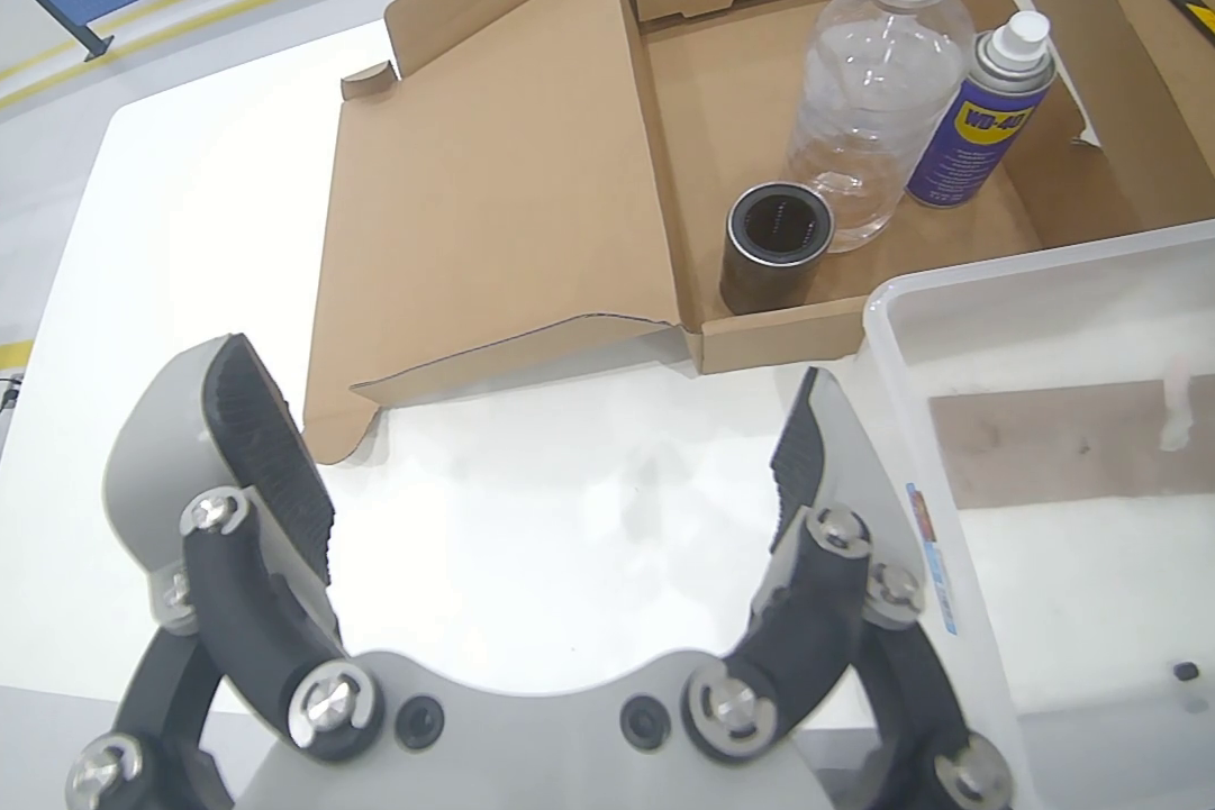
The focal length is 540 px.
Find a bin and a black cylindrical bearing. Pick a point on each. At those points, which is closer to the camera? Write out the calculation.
Bin: pixel (903, 310), depth: about 23.0 cm
Black cylindrical bearing: pixel (771, 262), depth: about 25.9 cm
Compare the depths: 23.0 < 25.9
Answer: bin
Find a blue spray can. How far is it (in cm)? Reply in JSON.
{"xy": [979, 120], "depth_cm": 25.5}
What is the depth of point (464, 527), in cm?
32.7
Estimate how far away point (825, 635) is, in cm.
6.9
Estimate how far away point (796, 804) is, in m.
0.051
